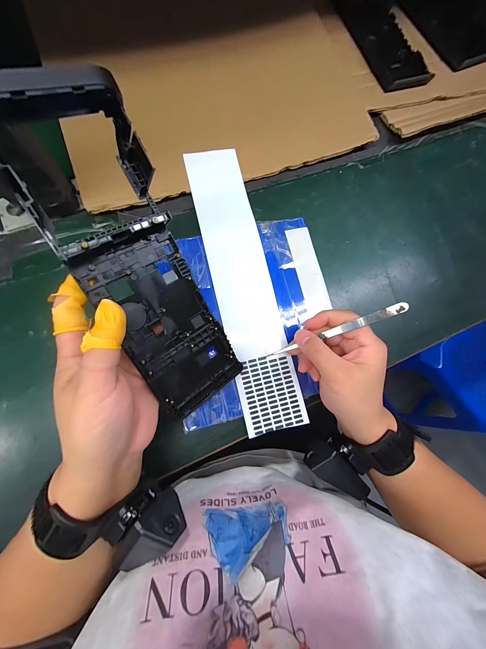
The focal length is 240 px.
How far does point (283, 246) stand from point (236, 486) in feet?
0.876

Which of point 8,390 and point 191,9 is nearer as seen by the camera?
point 8,390

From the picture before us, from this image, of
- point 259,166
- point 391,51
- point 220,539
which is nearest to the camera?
point 220,539

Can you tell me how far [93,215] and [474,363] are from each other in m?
0.899

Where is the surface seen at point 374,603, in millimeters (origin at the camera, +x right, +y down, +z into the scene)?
(80, 170, 146)

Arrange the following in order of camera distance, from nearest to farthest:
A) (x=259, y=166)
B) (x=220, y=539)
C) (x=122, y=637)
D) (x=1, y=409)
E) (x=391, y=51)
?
(x=122, y=637) → (x=220, y=539) → (x=1, y=409) → (x=259, y=166) → (x=391, y=51)

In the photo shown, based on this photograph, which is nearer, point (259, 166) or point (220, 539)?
point (220, 539)

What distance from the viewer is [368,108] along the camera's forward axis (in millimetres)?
328

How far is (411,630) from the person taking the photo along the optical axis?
0.443 ft

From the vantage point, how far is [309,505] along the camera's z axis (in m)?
0.201

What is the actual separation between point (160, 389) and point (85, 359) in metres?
0.064

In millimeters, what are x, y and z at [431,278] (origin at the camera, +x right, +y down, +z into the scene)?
(246, -60, 311)

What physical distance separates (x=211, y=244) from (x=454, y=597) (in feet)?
1.114

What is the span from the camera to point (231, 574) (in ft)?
0.544

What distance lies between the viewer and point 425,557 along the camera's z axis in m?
0.174

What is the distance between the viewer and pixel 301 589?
157 millimetres

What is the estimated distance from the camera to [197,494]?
0.233 m

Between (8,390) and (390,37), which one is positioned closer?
(8,390)

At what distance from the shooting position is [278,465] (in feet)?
1.070

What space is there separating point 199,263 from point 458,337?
2.338 ft

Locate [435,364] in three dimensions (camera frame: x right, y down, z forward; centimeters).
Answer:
(52.1, 10.7, 64.8)

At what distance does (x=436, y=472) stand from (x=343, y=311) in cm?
17.4

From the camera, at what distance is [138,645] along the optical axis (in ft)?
0.449
